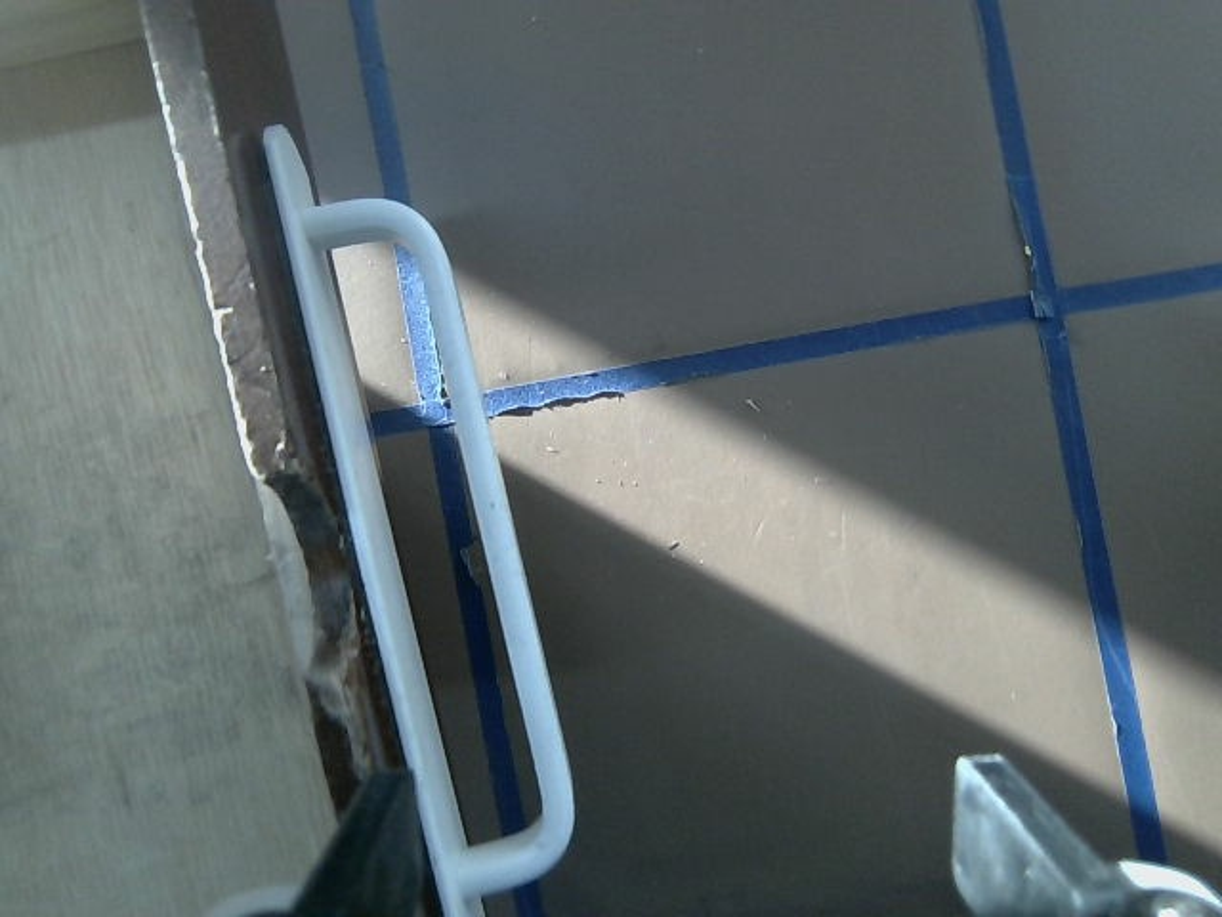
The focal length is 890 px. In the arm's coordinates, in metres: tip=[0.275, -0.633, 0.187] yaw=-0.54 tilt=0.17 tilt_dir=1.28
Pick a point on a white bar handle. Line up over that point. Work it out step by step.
White bar handle: pixel (489, 868)
Going straight down, the gripper lands at: (671, 637)
Offset right in the image ~ -0.043 m
Offset up in the image ~ -0.033 m
Image right, in the arm's axes = (cos(yaw), sin(yaw)) = (cos(-0.54), sin(-0.54)) = (0.858, -0.514)
Image up, in the arm's axes = (-sin(yaw), cos(yaw)) = (0.514, 0.858)
Move = offset right * image right + offset up * image up = -0.043 * (0.858, -0.514) + (-0.033) * (0.514, 0.858) = (-0.054, -0.006) m
Goal = tip + move = (0.275, -0.633) + (-0.054, -0.006) = (0.221, -0.639) m
Length of the move = sqrt((-0.054)**2 + (-0.006)**2) = 0.054 m
Lined up to begin with (within 0.02 m)? 0.054 >= 0.02, so no
